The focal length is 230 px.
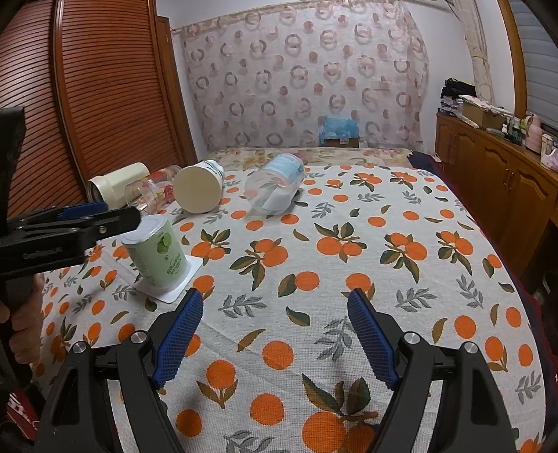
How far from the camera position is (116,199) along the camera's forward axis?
13.74 inches

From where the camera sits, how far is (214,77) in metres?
1.83

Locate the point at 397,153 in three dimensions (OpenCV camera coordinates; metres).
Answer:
(0.739, -0.456, 1.220)

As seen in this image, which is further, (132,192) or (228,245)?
(132,192)

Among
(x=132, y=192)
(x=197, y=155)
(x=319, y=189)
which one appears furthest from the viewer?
(x=197, y=155)

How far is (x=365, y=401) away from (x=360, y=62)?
7.251ft

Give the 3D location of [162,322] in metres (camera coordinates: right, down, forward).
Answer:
(-0.048, 0.040, 0.079)

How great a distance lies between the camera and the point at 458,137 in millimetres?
1283

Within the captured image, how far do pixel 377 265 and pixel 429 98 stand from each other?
2.24 m

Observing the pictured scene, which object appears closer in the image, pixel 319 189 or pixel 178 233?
pixel 178 233

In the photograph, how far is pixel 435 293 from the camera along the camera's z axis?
14.9cm

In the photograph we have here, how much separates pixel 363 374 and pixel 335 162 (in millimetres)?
1168

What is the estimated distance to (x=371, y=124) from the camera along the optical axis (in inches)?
71.54

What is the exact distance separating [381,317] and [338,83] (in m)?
2.14

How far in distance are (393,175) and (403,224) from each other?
0.15 m

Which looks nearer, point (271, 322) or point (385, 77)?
point (271, 322)

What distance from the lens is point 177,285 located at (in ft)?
0.65

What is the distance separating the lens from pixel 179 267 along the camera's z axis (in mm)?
199

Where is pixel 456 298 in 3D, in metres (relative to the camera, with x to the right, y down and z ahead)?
(0.148, 0.058, 0.138)

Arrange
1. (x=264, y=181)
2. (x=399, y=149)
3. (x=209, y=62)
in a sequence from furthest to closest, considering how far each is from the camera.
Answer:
1. (x=209, y=62)
2. (x=399, y=149)
3. (x=264, y=181)

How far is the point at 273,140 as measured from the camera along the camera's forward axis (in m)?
2.13

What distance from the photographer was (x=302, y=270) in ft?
0.64

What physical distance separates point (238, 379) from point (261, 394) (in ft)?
0.06
